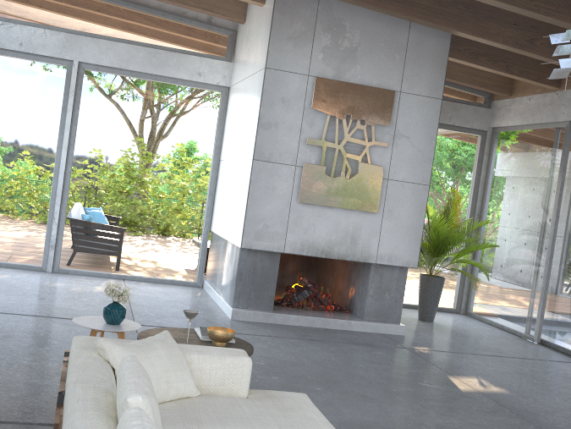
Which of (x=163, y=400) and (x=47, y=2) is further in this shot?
(x=47, y=2)

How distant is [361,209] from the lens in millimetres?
8192

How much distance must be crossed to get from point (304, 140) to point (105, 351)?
15.6 feet

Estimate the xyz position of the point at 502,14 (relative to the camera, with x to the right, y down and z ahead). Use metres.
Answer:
(2.25, -2.08, 7.83)

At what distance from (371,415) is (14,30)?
6.69 meters

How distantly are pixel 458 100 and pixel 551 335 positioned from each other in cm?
358

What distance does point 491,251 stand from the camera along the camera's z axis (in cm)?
1047

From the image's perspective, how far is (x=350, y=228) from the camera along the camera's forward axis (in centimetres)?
822

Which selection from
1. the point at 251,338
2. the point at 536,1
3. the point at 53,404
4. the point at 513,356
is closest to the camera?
the point at 53,404

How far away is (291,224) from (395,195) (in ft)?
4.04

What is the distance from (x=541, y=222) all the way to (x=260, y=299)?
379 cm

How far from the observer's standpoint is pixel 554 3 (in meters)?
6.65

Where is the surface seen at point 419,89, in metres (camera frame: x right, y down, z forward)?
(1.48, -1.38, 8.30)

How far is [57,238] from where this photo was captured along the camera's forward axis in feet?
31.1

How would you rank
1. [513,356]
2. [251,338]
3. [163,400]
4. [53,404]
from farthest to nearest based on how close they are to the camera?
[513,356] → [251,338] → [53,404] → [163,400]

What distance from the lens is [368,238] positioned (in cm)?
827

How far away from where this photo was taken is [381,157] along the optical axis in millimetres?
8253

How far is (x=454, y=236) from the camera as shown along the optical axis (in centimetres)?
926

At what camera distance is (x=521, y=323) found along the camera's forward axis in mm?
9568

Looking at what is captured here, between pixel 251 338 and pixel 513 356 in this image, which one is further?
pixel 513 356

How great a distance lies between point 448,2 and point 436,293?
3756 millimetres

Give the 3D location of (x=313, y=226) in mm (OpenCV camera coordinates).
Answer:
(302, 128, 8110)

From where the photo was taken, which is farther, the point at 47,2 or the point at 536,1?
the point at 47,2
